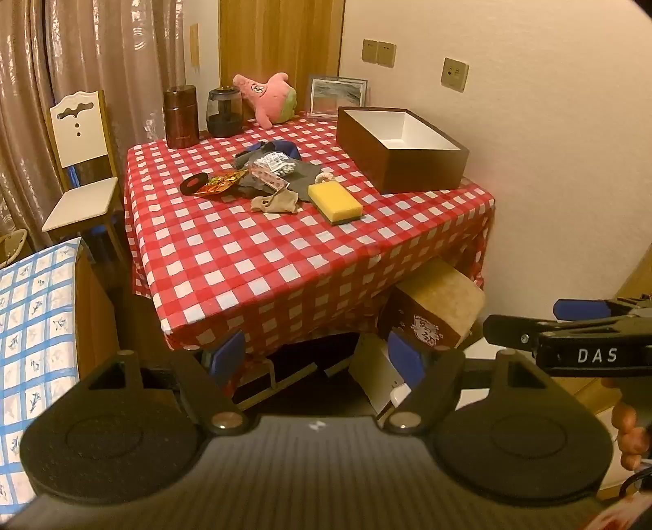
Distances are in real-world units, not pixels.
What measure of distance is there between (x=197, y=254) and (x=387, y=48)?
91.8cm

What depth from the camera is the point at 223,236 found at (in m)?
0.533

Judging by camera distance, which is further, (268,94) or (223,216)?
(268,94)

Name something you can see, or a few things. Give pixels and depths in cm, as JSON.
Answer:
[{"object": "tabletop", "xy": [252, 261], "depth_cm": 49.1}, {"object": "worktop", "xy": [285, 261], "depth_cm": 49.7}]

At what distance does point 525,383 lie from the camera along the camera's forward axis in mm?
71

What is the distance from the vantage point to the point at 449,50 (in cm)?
67.0

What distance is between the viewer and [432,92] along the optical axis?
0.792m

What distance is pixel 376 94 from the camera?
986 millimetres

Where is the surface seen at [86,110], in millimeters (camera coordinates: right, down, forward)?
(-1158, -743, 1047)

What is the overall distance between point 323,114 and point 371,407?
1095 mm

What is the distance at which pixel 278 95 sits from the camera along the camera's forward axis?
0.910 metres

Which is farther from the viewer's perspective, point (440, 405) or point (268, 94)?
point (268, 94)

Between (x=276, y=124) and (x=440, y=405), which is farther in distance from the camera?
(x=276, y=124)

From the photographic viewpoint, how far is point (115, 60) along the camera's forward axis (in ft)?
3.574

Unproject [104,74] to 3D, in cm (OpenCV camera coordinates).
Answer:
(-113.9, -98.6, 108.6)

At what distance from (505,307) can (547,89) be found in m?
0.657

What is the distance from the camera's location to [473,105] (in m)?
0.694

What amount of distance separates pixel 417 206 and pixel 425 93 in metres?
0.454
